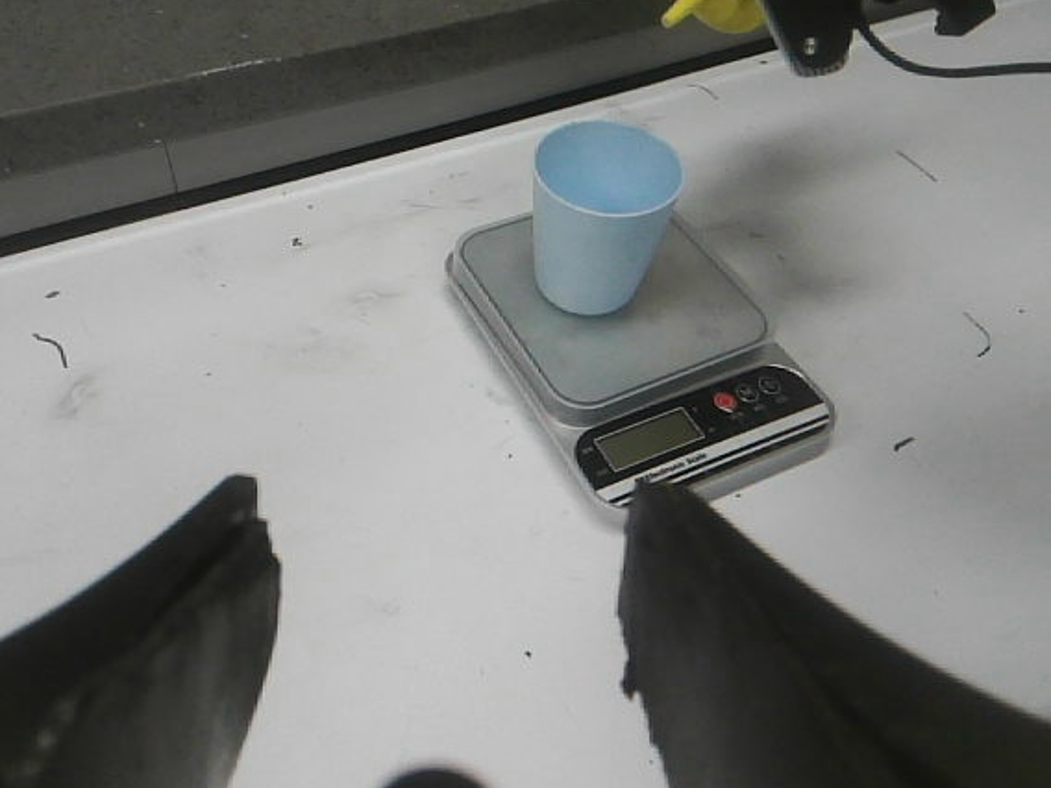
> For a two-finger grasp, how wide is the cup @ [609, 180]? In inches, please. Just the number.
2.6
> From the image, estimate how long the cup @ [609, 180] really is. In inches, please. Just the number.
3.9
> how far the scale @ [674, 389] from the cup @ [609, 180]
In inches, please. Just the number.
4.5
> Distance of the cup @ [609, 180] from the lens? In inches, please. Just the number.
18.9
